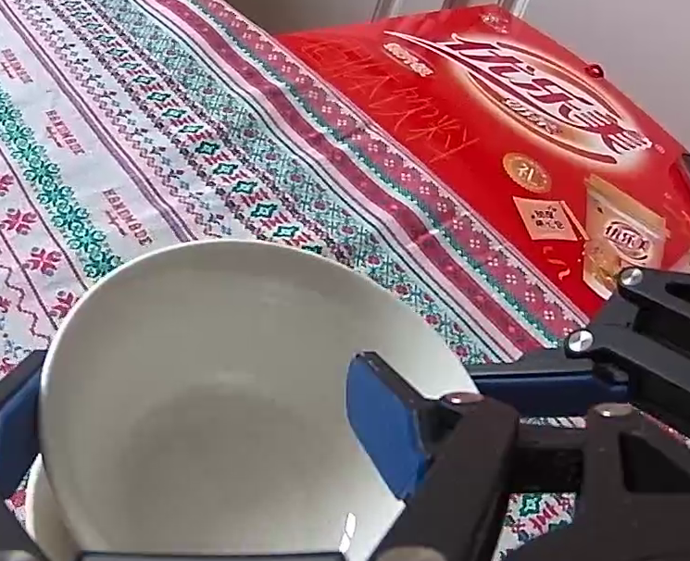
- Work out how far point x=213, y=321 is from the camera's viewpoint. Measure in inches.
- It's about 7 in away.
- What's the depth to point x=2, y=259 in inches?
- Close to 11 in.
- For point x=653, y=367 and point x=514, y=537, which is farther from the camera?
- Point x=514, y=537 is the more distant one.
